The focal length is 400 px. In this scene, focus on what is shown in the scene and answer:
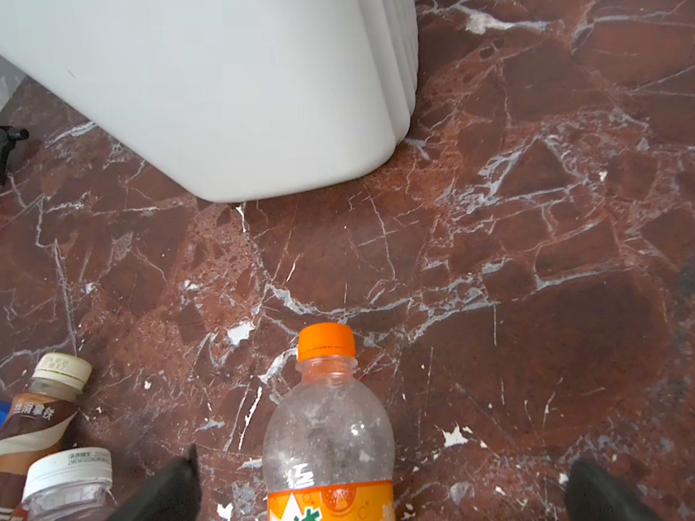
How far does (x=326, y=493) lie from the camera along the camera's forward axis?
16.3cm

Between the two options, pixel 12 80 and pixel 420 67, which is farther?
pixel 12 80

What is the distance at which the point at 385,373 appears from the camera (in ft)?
0.760

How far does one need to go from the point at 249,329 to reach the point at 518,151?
21.4cm

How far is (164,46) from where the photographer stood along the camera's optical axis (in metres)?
0.182

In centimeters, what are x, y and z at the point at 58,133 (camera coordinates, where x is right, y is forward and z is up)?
(-35.0, 50.9, 14.7)

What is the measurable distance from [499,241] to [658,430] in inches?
4.54

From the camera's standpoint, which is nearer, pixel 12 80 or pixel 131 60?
pixel 131 60

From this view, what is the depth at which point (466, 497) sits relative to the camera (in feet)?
0.631

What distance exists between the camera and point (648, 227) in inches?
8.06

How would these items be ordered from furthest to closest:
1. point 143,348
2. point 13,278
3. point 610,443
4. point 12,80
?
point 12,80, point 13,278, point 143,348, point 610,443

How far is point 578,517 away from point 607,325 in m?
0.138

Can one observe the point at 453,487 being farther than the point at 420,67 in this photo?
No

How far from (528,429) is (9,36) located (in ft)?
0.969

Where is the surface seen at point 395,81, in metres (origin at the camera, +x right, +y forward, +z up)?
(0.029, 0.232, 0.099)

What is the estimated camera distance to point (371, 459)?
17.4 centimetres

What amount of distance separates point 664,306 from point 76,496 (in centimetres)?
32.9

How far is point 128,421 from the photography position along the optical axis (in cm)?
29.2

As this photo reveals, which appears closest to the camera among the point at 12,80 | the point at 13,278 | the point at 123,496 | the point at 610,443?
the point at 610,443

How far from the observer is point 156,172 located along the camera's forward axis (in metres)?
0.398

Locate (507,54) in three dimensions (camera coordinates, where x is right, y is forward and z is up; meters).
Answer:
(0.121, 0.289, 0.146)

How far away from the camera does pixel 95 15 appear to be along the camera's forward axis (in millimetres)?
170

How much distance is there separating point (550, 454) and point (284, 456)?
12.4 centimetres
